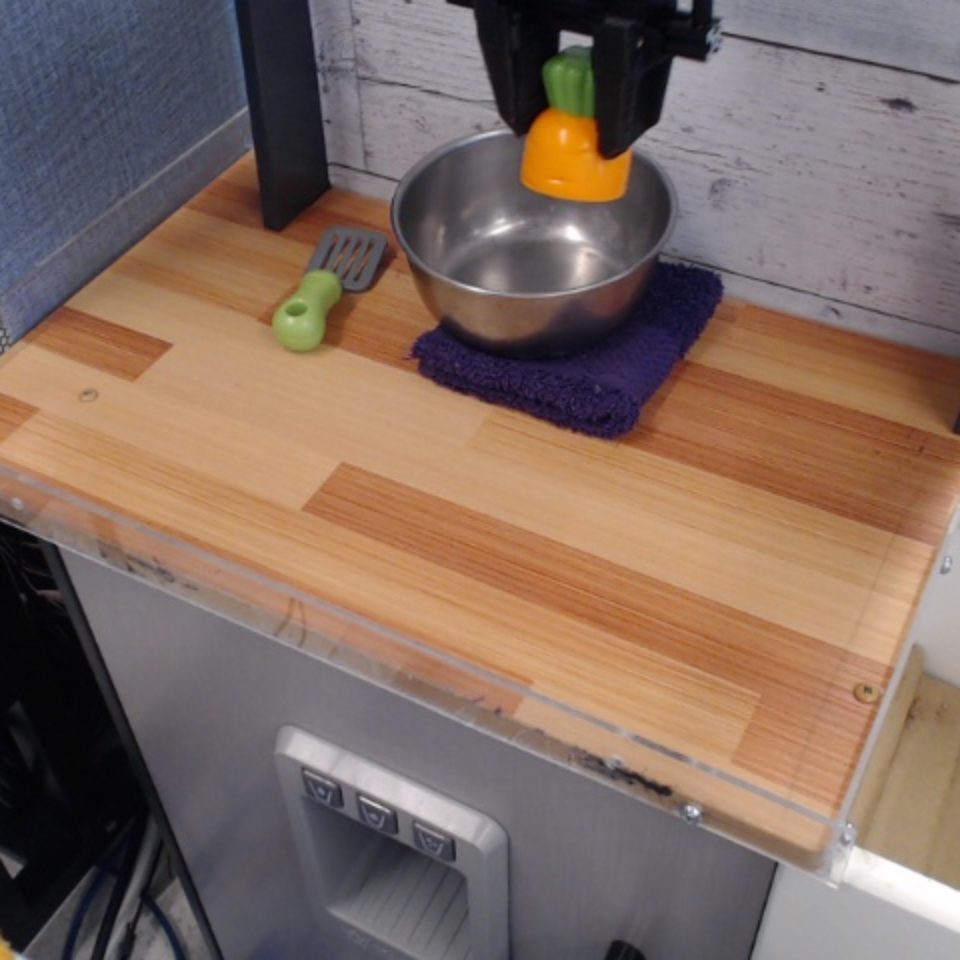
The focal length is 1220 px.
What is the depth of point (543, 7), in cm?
40.4
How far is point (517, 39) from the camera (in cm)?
41.7
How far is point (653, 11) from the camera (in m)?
0.382
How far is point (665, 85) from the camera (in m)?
0.412
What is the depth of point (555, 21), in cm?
40.5
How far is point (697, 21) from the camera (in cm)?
37.6
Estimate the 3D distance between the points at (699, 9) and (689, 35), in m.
0.008
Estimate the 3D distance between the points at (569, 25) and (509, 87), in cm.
3.2
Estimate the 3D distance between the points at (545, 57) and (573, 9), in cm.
3.7
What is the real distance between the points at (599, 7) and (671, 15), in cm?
2.5
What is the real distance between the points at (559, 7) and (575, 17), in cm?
0.7
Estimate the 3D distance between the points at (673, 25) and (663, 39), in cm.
0.6
